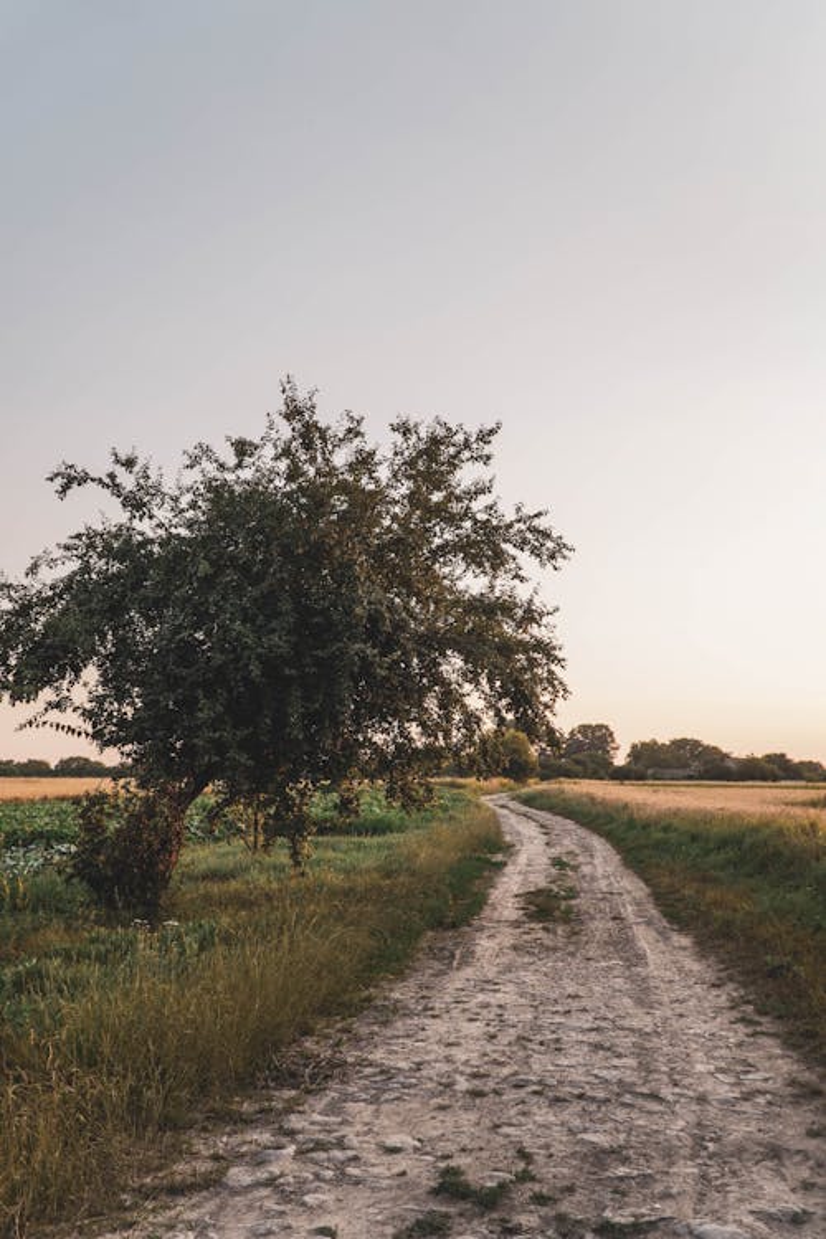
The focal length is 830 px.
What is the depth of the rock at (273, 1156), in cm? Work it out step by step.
Opposite edges: (256, 1159), (294, 1153)
Physical size: about 29.0 cm
Size in the image = sqrt((294 - 256)^2 + (1159 - 1153)^2) = 38 px
Distance = focal length * physical size / size in the image = 830 * 29.0 / 38 = 633.4 cm
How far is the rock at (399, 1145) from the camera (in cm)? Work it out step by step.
Opposite edges: (380, 1148), (417, 1142)
Physical size: about 29.3 cm
Size in the image = sqrt((417 - 380)^2 + (1148 - 1142)^2) = 37 px
Distance = focal length * physical size / size in the image = 830 * 29.3 / 37 = 657.3 cm
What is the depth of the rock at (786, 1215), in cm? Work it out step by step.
Opposite edges: (749, 1212), (813, 1218)
Physical size: about 40.9 cm
Size in the image = sqrt((813 - 749)^2 + (1218 - 1212)^2) = 64 px
Distance = focal length * physical size / size in the image = 830 * 40.9 / 64 = 530.4 cm
